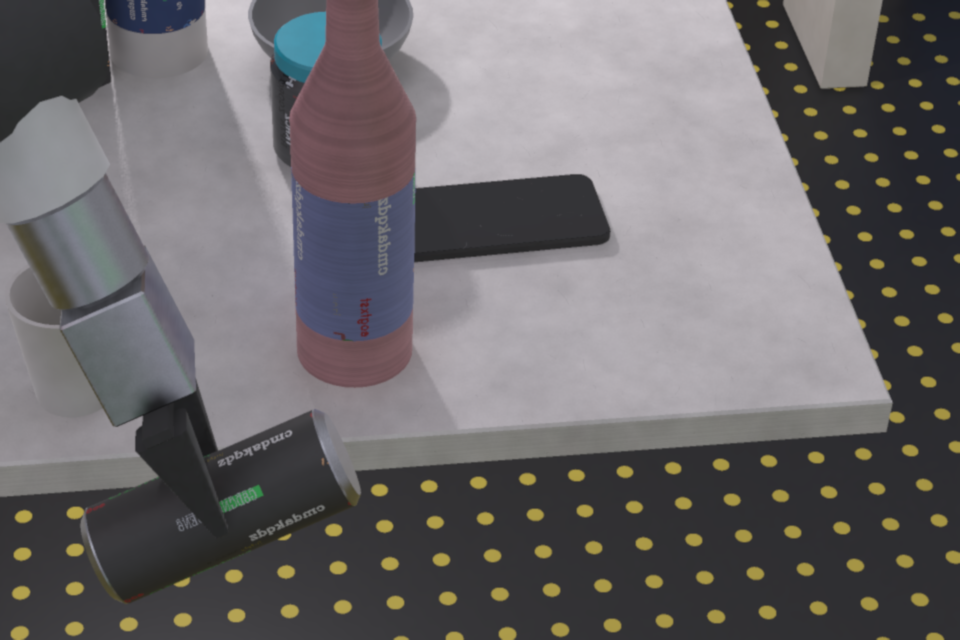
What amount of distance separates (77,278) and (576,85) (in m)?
0.717

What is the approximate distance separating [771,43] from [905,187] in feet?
1.230

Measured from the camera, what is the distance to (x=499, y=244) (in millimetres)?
1473

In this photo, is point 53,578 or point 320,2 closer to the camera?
point 320,2

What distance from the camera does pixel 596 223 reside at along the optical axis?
149.4 centimetres

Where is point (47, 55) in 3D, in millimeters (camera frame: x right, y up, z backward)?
(-193, 118, -950)

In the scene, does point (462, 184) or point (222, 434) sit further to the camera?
point (462, 184)

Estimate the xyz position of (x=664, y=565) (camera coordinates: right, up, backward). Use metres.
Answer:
(0.204, -0.271, -2.348)

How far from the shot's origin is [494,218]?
1.495 m

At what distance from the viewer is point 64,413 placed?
4.388 ft

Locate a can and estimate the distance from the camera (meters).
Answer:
(251,498), 1.048 meters

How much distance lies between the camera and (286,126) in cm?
151.5

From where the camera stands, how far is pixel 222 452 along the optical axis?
3.495ft

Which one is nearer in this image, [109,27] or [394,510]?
[109,27]

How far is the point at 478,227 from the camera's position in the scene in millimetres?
1487

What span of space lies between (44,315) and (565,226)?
1.219 ft

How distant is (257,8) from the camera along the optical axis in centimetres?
163.8

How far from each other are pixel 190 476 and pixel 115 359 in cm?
6.6
